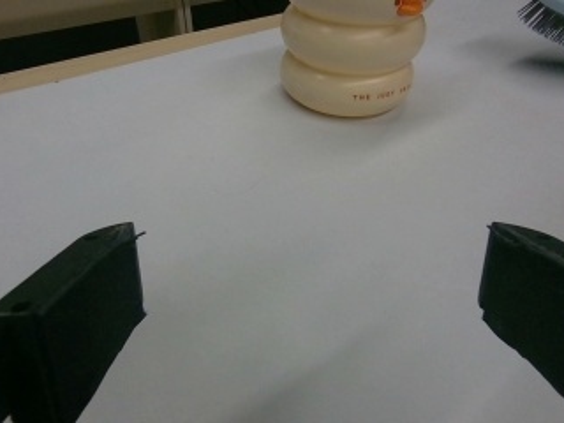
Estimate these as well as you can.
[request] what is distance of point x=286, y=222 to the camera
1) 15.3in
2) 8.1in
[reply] 2
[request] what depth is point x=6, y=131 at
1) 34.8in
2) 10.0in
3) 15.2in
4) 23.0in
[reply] 2
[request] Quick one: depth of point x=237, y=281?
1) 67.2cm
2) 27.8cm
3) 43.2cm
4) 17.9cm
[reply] 4
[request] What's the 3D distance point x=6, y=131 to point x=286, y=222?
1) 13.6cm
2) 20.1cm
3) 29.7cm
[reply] 2
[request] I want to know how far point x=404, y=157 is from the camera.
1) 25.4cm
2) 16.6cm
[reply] 1
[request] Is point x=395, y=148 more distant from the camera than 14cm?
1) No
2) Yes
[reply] 2
